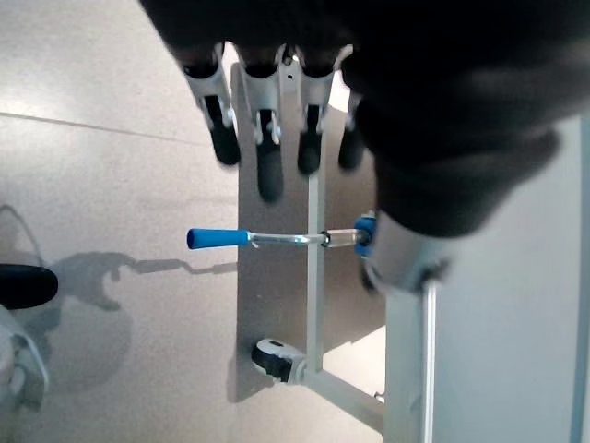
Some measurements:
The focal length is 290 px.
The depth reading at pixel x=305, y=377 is 0.70 m.
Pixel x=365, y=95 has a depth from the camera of 0.09 m.
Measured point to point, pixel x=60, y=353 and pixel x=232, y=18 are 0.65 m apart.
